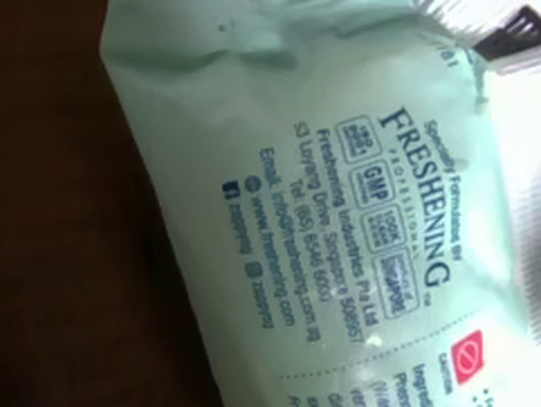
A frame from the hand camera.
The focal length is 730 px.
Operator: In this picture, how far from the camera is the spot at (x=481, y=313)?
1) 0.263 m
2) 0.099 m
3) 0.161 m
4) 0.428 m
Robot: 2
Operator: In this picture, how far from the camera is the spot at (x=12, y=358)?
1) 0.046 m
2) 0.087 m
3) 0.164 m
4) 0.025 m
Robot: 2
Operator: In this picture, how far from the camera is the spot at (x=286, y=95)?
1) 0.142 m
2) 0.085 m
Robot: 2
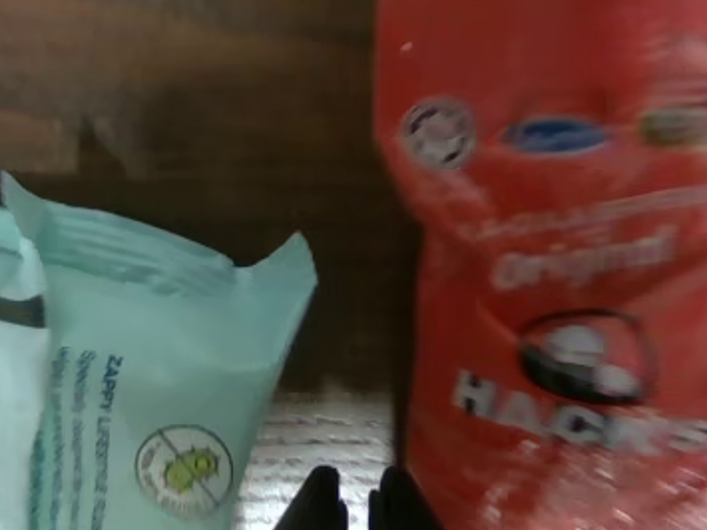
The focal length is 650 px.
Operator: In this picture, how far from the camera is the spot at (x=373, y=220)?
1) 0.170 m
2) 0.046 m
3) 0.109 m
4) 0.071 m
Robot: 3
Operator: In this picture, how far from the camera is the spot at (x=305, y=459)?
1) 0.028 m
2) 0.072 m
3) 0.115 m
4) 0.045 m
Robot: 3
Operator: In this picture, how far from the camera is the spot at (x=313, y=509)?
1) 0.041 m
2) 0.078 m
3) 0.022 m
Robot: 2
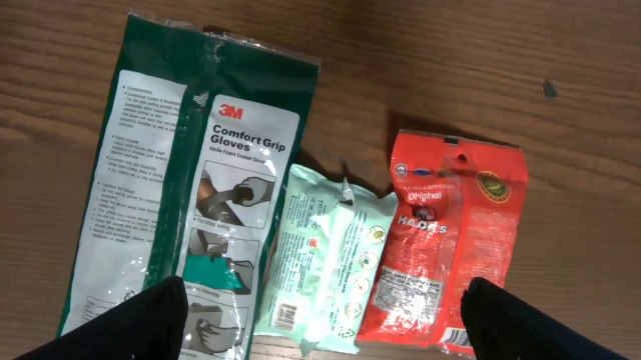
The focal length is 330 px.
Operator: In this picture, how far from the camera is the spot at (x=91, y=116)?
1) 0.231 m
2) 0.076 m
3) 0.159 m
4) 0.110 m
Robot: 1
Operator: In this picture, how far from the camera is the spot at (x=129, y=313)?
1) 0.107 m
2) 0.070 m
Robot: 2
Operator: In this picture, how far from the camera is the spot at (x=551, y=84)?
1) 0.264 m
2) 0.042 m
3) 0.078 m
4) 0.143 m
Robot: 1
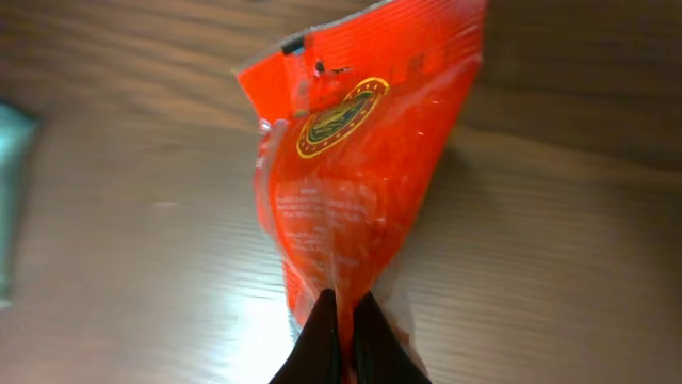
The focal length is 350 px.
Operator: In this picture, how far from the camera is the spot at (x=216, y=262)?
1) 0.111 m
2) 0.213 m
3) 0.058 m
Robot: 2
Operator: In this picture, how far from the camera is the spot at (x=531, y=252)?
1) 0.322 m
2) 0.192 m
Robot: 2
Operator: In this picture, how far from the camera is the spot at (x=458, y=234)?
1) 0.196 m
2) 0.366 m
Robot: 1
